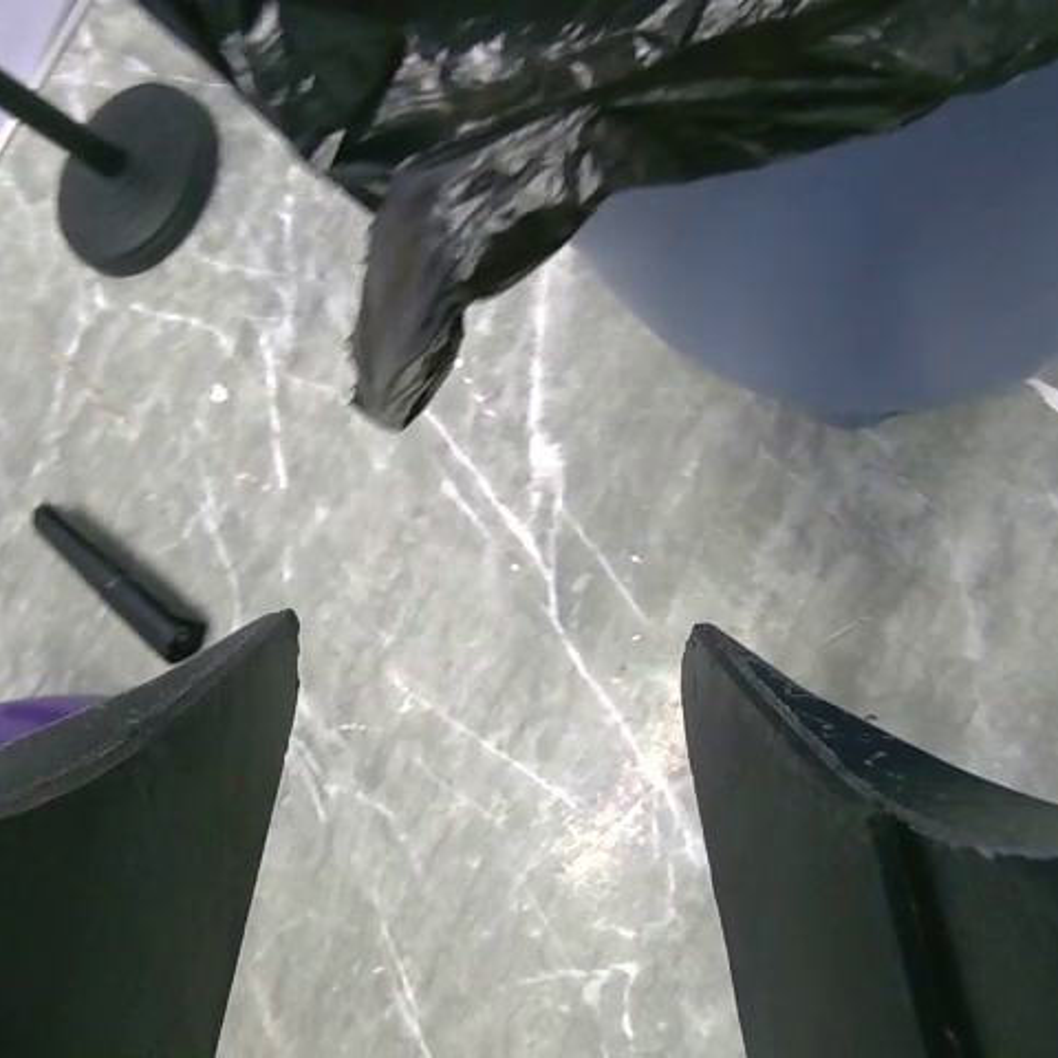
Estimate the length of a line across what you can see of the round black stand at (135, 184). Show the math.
Real size ≈ 10.7 cm
Edge pixels: (94, 268), (180, 94)
Apparent size = sqrt((180 - 94)^2 + (268 - 94)^2) = 194 px
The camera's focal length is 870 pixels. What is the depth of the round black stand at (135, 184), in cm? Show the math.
Distance from the camera = focal length * real size / apparent size = 870 * 10.7 / 194 = 48.0 cm
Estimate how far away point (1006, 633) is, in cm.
27.5
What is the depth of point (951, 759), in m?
0.276
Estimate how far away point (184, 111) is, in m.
0.468
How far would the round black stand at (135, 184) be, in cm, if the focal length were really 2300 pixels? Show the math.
Distance from the camera = focal length * real size / apparent size = 2300 * 10.7 / 194 = 126.9 cm
